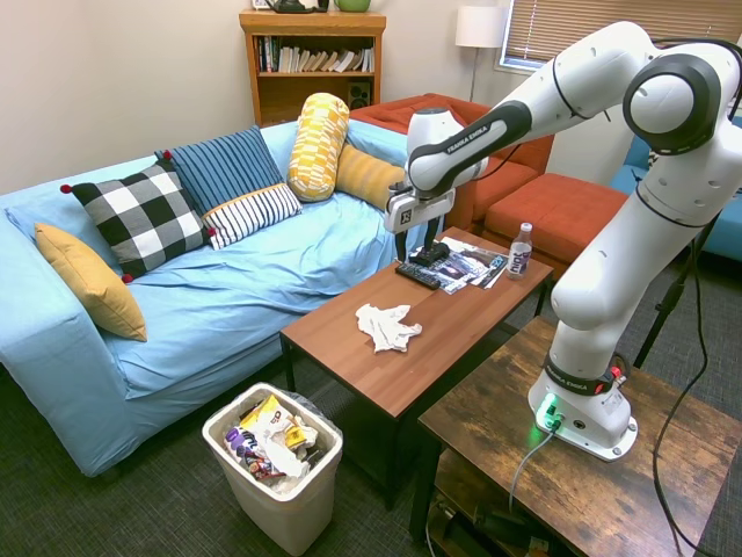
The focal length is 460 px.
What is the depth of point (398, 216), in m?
1.000
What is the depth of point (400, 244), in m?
1.079
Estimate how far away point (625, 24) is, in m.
0.630
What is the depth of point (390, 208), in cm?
99.3
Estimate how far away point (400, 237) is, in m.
1.064
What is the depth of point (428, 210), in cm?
106.1
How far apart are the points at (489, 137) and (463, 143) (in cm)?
4.8
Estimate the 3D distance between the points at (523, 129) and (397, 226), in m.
0.361
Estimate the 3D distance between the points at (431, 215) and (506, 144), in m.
0.342
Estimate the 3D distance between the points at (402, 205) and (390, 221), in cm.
4.3
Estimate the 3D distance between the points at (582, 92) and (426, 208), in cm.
43.7
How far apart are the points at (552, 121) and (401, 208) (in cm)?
36.2
